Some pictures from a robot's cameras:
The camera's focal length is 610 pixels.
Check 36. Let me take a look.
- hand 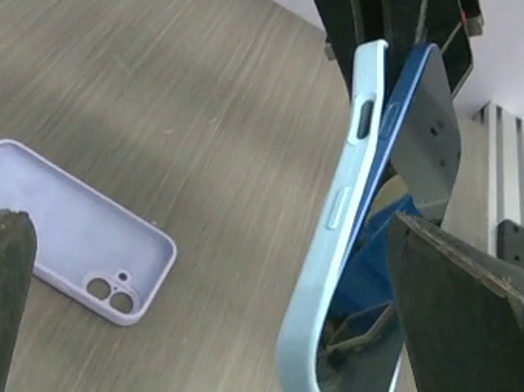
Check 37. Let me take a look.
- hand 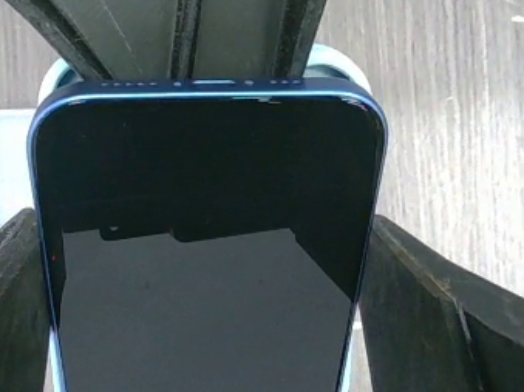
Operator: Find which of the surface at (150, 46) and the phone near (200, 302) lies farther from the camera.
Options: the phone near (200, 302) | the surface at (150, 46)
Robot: the phone near (200, 302)
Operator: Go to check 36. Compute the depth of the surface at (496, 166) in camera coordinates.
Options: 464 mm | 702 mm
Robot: 702 mm
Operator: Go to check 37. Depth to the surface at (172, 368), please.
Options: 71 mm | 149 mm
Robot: 149 mm
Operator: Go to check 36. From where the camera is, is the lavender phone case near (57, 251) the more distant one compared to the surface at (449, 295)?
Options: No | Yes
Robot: Yes
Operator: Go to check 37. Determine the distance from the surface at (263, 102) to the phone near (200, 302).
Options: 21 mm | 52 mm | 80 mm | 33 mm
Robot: 52 mm
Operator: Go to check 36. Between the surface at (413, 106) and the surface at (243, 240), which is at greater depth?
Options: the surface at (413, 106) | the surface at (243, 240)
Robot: the surface at (243, 240)
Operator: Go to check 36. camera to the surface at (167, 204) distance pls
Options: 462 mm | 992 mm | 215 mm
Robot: 462 mm
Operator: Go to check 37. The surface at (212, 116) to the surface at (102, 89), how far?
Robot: 21 mm.
